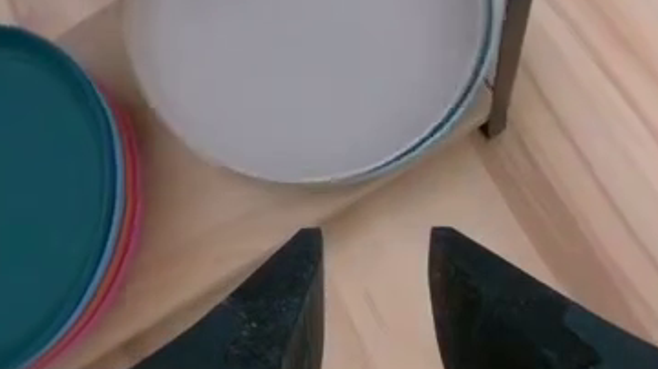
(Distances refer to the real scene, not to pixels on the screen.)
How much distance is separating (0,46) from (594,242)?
35.1 centimetres

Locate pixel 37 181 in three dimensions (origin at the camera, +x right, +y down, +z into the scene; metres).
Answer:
(-0.164, -0.002, 0.332)

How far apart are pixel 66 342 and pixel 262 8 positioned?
213mm

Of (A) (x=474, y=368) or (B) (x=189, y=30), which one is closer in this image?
(A) (x=474, y=368)

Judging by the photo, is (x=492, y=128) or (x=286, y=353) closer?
(x=286, y=353)

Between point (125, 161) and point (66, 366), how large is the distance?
0.12m

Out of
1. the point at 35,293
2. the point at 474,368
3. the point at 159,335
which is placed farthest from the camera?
the point at 159,335

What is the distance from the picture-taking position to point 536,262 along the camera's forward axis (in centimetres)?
33.2

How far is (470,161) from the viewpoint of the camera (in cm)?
35.2

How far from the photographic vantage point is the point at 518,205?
13.40 inches

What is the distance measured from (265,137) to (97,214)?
0.319ft

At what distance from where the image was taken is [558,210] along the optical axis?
0.34 metres

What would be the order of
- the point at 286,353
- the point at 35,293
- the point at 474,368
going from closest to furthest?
the point at 286,353 < the point at 474,368 < the point at 35,293

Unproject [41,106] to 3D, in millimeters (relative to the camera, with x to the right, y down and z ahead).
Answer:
(-163, -44, 333)

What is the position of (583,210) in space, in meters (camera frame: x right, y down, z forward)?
(0.141, 0.014, 0.332)

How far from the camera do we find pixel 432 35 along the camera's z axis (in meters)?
0.32

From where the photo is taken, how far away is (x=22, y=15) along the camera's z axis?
0.46 metres

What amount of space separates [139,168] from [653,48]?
1.008 feet

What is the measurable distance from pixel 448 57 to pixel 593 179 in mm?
108

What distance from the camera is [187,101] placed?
0.34 m

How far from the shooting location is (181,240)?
337 mm

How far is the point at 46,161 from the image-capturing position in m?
0.33
